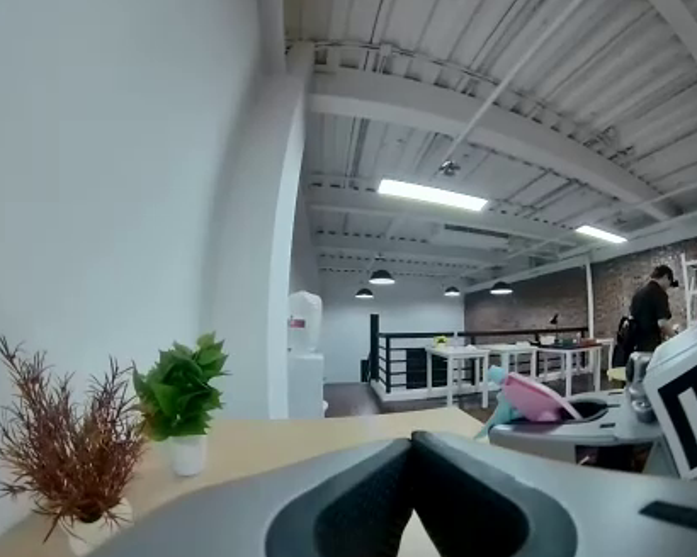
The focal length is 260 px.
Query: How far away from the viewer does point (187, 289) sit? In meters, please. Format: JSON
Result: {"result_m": 0.962}
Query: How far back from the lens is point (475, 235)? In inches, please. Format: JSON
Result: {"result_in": 161.0}
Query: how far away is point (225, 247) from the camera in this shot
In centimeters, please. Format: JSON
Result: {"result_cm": 121.7}
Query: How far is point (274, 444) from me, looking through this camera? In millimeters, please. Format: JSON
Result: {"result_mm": 657}
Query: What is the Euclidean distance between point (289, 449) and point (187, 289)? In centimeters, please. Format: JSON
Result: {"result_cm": 70.0}
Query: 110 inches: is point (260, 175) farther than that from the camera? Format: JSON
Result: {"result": false}
